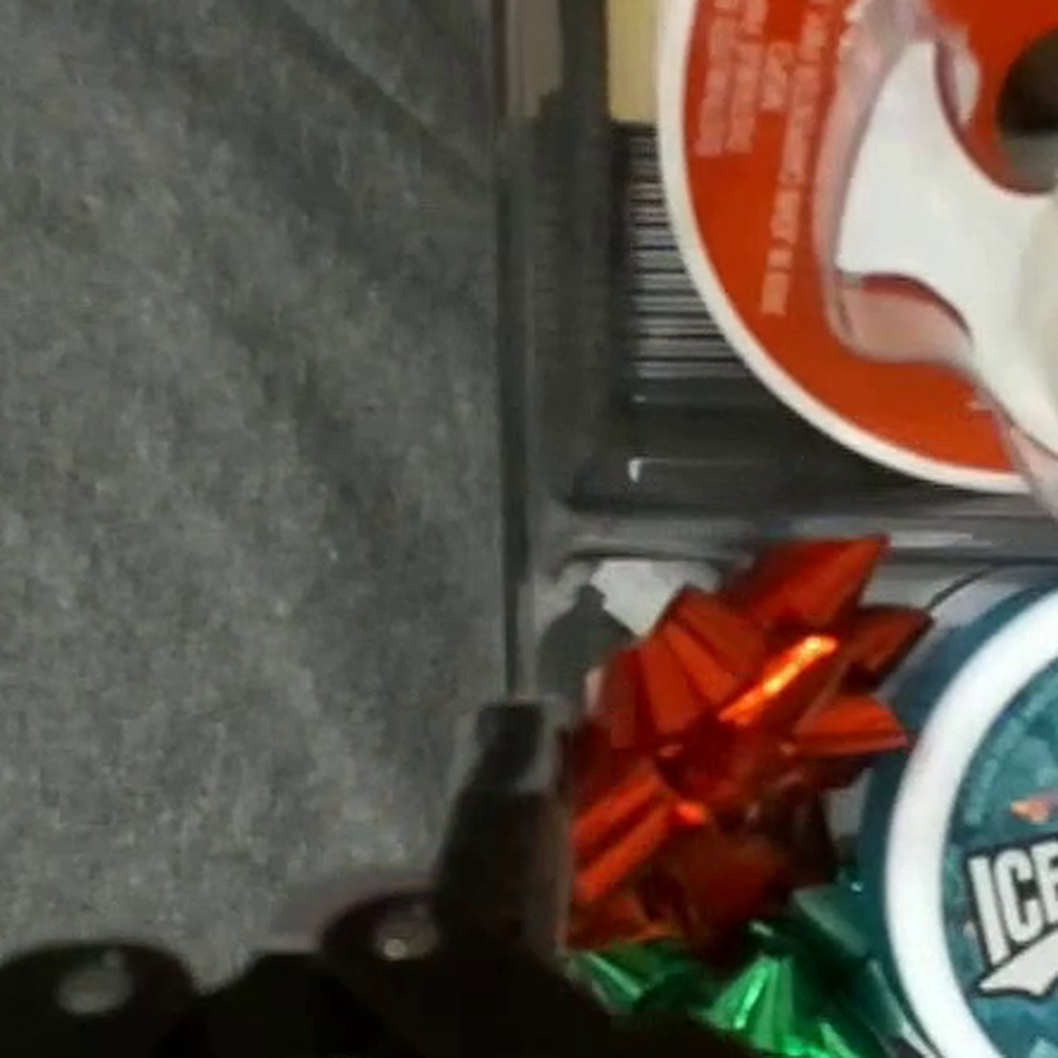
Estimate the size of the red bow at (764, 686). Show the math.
Physical size ≈ 6.5 cm
Opposite edges: (601, 950), (856, 538)
Apparent size = sqrt((856 - 601)^2 + (950 - 538)^2) = 485 px
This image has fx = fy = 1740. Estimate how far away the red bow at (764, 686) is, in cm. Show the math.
Depth = focal length * physical size / apparent size = 1740 * 6.5 / 485 = 23.3 cm
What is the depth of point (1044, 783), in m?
0.237
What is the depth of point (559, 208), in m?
0.254
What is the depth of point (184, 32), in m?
0.251
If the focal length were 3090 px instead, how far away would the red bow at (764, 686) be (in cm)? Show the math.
Depth = focal length * physical size / apparent size = 3090 * 6.5 / 485 = 41.4 cm
